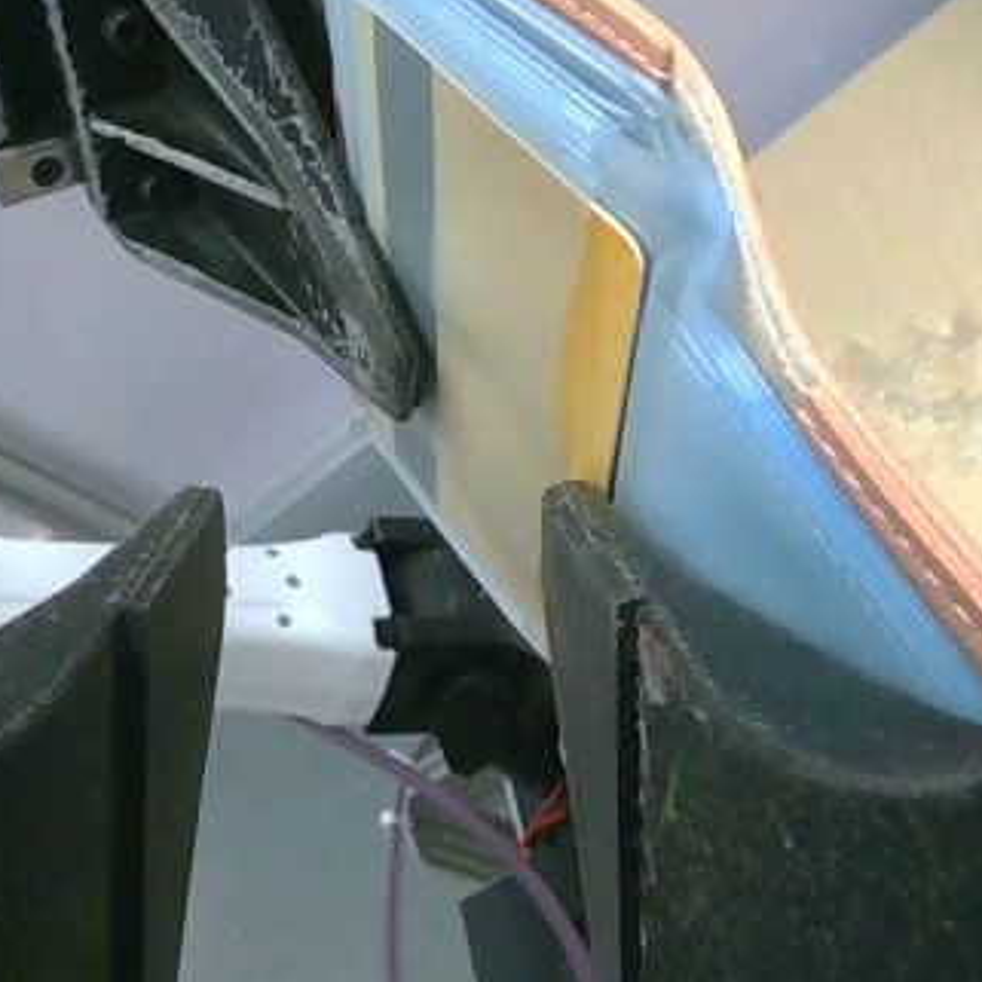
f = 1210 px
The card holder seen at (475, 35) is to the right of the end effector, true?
Yes.
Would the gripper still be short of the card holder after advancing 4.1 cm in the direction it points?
No.
